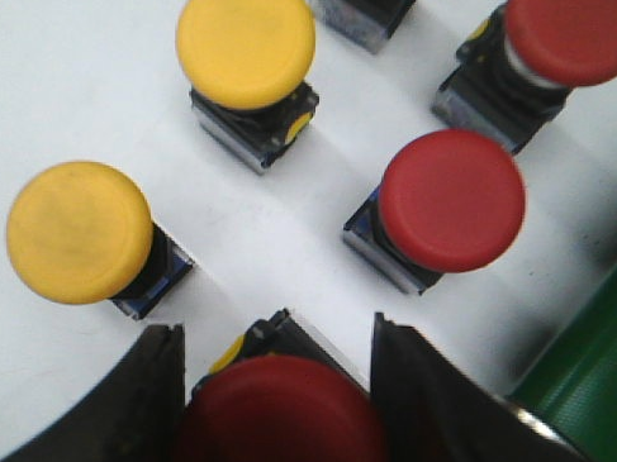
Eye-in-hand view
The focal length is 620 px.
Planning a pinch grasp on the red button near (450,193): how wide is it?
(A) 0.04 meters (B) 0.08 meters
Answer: A
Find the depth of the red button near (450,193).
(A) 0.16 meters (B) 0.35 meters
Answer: A
